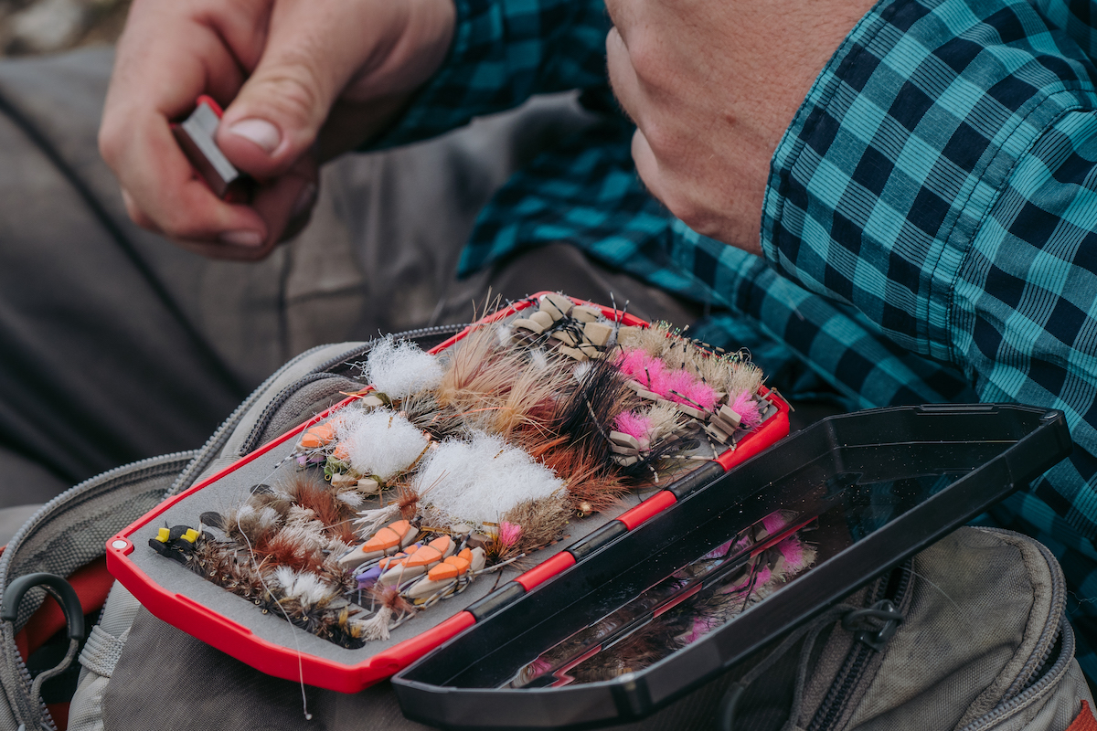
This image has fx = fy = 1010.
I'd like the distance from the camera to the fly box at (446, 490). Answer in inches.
10.3 inches
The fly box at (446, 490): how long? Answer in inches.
6.7 inches
